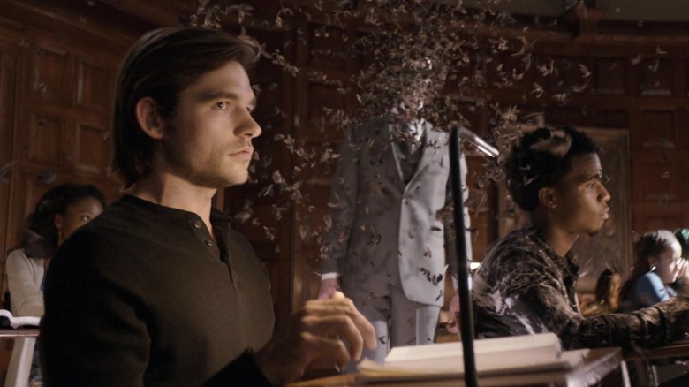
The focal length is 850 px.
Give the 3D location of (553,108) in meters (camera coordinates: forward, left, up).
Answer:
(6.54, -1.61, 0.66)

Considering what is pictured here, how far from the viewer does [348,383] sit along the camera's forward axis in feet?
3.37

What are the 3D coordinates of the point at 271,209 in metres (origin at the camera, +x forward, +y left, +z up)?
(5.71, 0.49, -0.11)

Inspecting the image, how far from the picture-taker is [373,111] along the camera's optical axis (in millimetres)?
3672

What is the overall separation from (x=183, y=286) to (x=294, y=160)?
468cm

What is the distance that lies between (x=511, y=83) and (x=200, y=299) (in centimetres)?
556

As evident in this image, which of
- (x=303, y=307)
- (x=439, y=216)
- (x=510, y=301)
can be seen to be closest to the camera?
(x=303, y=307)

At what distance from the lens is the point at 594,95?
6.63 meters

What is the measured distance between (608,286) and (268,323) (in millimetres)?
3187

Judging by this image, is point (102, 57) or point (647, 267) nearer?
point (647, 267)

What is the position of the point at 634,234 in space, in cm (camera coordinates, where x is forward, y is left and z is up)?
(651, -223, -32)

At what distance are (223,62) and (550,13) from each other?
18.9ft

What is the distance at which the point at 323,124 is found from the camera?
19.2ft

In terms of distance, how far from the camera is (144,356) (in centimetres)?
104

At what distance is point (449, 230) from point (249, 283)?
2.11m

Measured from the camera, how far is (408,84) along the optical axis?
3322 mm

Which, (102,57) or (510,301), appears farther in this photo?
(102,57)

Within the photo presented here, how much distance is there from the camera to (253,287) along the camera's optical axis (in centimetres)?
131

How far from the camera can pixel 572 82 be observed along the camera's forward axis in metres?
6.58

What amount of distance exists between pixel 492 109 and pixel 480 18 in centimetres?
125

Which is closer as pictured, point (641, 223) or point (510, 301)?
point (510, 301)

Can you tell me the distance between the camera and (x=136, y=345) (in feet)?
3.38

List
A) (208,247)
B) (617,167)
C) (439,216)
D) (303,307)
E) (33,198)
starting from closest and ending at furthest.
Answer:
1. (303,307)
2. (208,247)
3. (439,216)
4. (33,198)
5. (617,167)
